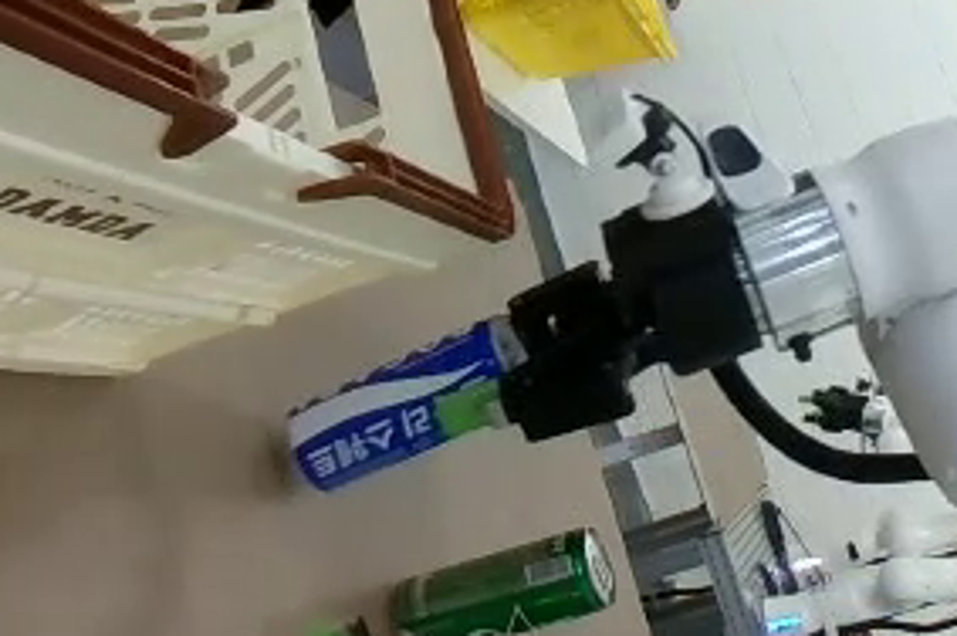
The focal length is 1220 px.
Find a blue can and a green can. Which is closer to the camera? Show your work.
Blue can: at (437, 397), depth ≈ 61.1 cm
Green can: at (529, 586), depth ≈ 68.9 cm
Comparison: 61.1 < 68.9
Closer to the camera: blue can
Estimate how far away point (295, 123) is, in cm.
52.6
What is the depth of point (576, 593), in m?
0.694
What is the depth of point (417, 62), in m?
0.512
